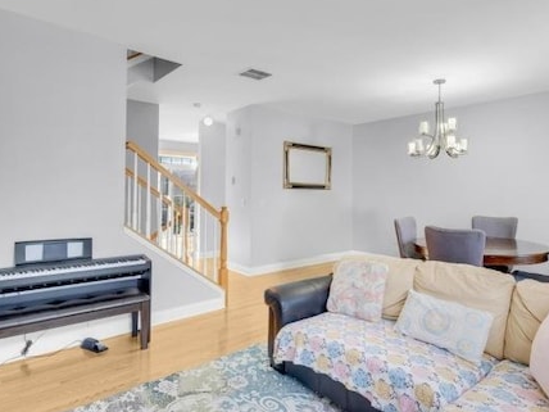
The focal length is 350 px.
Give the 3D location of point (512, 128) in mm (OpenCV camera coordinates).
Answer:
(3108, -1002, 4168)

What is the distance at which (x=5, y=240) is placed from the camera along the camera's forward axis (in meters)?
2.88

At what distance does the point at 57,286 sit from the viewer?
2.86 meters

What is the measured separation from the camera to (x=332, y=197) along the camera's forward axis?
20.4ft

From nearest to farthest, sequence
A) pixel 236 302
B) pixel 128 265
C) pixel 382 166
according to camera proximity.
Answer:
pixel 128 265
pixel 236 302
pixel 382 166

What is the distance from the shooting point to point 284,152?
18.0ft

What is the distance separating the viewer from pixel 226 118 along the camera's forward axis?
231 inches

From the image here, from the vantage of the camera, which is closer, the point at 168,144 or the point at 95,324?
the point at 95,324

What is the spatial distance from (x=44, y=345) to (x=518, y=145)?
17.4 feet

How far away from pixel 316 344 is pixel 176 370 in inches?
45.1

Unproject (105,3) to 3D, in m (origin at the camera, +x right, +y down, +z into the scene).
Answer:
(-1.12, -1.38, 2.53)

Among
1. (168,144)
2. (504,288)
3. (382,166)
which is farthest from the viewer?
(168,144)

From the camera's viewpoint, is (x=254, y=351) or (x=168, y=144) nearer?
(x=254, y=351)

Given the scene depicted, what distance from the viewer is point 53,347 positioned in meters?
3.06

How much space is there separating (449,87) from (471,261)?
2.26m

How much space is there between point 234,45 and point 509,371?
9.89ft

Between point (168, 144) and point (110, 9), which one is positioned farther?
point (168, 144)

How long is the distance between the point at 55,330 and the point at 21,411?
84 cm

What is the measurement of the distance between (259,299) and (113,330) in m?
1.51

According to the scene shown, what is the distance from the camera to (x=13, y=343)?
2.93 m

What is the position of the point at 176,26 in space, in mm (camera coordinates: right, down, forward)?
(-728, -1383, 2791)

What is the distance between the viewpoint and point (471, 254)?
2696 millimetres

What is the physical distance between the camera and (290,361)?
7.44 ft
